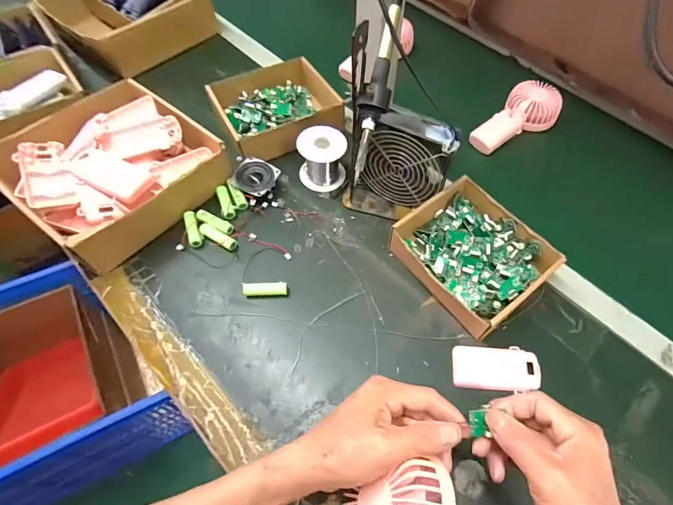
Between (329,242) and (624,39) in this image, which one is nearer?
(329,242)

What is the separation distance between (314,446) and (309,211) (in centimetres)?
31.5

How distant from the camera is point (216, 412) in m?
0.405

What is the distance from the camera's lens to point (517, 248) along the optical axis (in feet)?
1.513

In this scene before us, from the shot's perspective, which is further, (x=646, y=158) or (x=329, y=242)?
(x=646, y=158)

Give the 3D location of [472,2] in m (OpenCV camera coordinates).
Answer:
(0.267, -0.487, 0.720)

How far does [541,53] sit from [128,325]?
0.818 meters

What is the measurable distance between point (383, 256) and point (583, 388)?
10.85 inches

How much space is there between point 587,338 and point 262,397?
375 millimetres

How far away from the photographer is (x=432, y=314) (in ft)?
1.470

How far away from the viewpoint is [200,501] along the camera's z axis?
0.923 feet

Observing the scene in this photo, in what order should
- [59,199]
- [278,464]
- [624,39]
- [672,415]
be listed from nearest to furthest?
[278,464] → [672,415] → [59,199] → [624,39]

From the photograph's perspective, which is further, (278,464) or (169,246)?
(169,246)

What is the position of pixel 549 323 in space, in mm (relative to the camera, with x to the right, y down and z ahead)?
(257, 86, 434)

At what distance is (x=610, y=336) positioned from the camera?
41.4 cm

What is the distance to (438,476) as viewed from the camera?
0.277 metres

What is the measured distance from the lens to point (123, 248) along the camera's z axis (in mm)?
483

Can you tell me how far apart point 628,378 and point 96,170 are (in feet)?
2.228

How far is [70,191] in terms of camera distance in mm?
495

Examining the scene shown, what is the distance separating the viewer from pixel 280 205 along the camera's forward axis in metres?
0.532

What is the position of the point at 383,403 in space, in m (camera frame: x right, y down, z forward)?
(0.037, 0.116, 0.292)

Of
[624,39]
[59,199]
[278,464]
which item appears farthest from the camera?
[624,39]

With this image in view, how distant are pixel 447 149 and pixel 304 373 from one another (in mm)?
292
